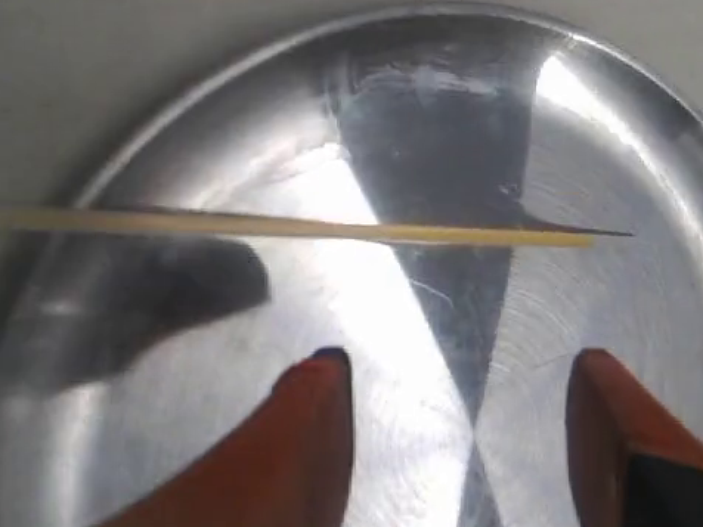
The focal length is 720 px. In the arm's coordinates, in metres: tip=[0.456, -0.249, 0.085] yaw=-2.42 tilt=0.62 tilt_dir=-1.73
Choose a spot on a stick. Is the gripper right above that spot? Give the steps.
Stick: at (312, 229)
Where the gripper would land: (314, 332)
Gap right in the picture ~ -0.001 m
Gap up in the picture ~ 0.028 m
Picture right, in the arm's axes = (cos(yaw), sin(yaw)) = (cos(-2.42), sin(-2.42)) = (-0.751, -0.661)
Picture up, in the arm's axes = (-sin(yaw), cos(yaw)) = (0.661, -0.751)
Move = gap right * picture right + gap up * picture up = -0.001 * (-0.751, -0.661) + 0.028 * (0.661, -0.751) = (0.019, -0.020) m
New position = tip + move = (0.456, -0.249) + (0.019, -0.020) = (0.475, -0.269) m
Length of the move = sqrt(0.019**2 + (-0.020)**2) = 0.028 m
Lined up (within 0.02 m)? 0.028 >= 0.02, so no
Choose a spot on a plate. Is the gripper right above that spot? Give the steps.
Plate: at (683, 223)
Where the gripper would land: (314, 332)
Gap right in the picture ~ 0.127 m
Gap up in the picture ~ 0.029 m
Picture right, in the arm's axes = (cos(yaw), sin(yaw)) = (cos(-2.42), sin(-2.42)) = (-0.751, -0.661)
Picture up, in the arm's axes = (-sin(yaw), cos(yaw)) = (0.661, -0.751)
Move = gap right * picture right + gap up * picture up = 0.127 * (-0.751, -0.661) + 0.029 * (0.661, -0.751) = (-0.076, -0.106) m
New position = tip + move = (0.456, -0.249) + (-0.076, -0.106) = (0.380, -0.355) m
Length of the move = sqrt((-0.076)**2 + (-0.106)**2) = 0.130 m
Lined up (within 0.02 m)? 0.130 >= 0.02, so no
